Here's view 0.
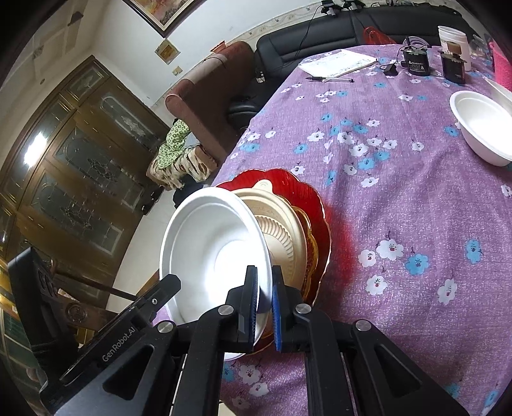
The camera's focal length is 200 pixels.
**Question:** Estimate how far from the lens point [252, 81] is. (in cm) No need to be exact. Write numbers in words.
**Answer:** one hundred thirty centimetres

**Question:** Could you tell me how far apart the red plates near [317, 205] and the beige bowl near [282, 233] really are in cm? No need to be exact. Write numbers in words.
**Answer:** four centimetres

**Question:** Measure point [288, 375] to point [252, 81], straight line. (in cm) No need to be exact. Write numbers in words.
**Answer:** one hundred seventy-one centimetres

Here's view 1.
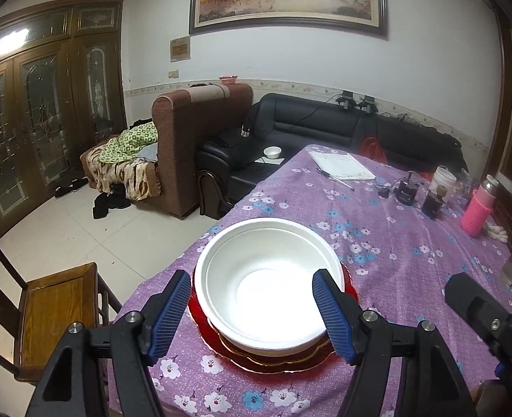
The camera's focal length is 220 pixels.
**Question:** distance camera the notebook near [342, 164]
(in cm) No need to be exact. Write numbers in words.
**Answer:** sixty-seven centimetres

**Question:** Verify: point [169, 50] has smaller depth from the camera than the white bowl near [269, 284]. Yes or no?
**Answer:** no

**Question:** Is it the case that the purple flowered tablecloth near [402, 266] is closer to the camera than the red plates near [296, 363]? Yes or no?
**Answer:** no

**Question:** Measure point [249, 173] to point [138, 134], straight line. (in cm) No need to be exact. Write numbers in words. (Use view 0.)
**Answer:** three hundred twenty centimetres

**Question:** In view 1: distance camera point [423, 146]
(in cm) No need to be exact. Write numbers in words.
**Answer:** one hundred twenty-two centimetres

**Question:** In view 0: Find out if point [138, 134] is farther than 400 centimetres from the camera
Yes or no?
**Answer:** no

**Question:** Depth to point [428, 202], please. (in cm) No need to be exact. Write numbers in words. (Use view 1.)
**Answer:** forty-six centimetres

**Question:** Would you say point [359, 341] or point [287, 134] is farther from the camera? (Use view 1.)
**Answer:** point [287, 134]

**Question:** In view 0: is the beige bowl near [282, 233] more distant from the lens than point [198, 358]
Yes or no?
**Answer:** yes

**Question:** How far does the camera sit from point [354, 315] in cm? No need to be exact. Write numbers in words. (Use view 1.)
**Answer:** seven centimetres

